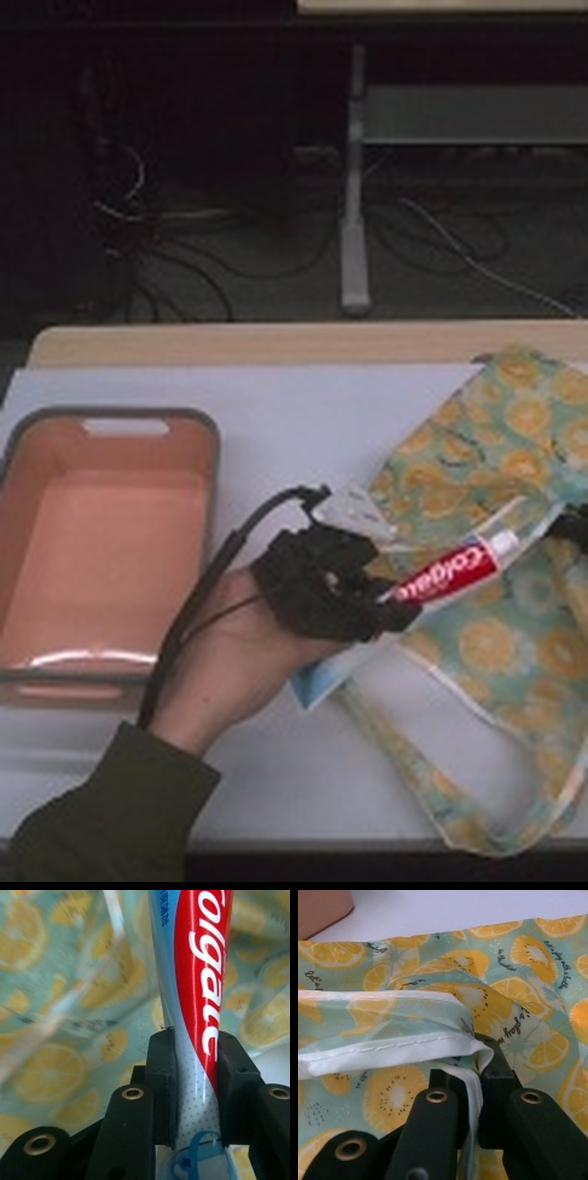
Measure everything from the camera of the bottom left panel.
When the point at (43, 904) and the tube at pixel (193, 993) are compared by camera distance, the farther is the point at (43, 904).
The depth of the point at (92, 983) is 231 millimeters.
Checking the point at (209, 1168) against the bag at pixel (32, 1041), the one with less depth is the point at (209, 1168).
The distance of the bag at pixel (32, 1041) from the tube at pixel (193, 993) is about 154 millimeters.
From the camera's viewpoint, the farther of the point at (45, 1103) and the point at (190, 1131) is the point at (45, 1103).
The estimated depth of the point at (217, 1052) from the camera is 88 millimeters.
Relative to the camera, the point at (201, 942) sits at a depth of 84 millimeters.
